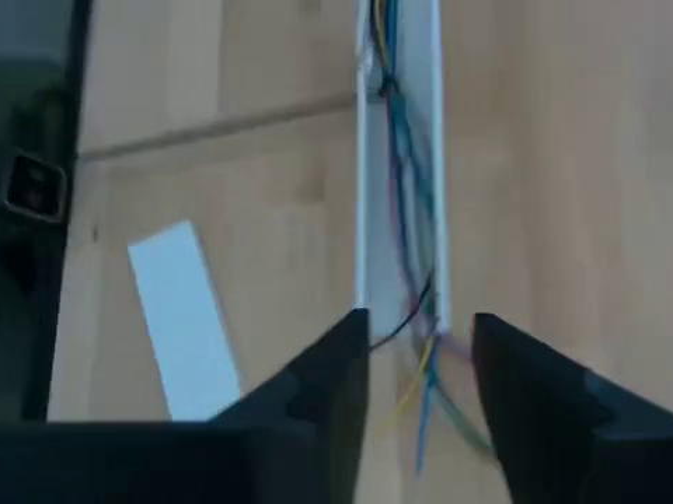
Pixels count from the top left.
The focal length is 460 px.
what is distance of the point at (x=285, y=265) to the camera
0.33 m or so.
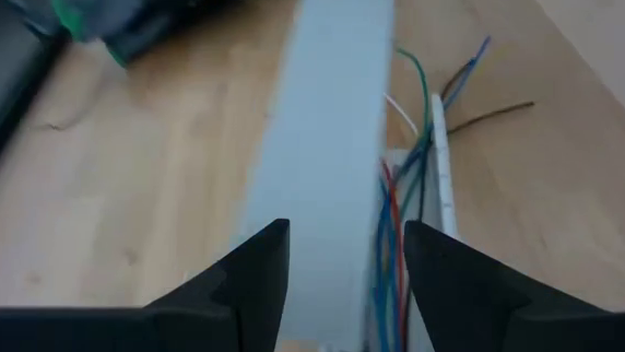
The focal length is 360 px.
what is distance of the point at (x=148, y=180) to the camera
0.26 m or so.
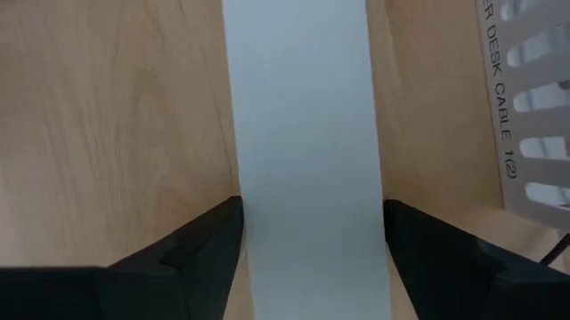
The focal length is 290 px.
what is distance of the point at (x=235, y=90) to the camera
0.11 m or so.
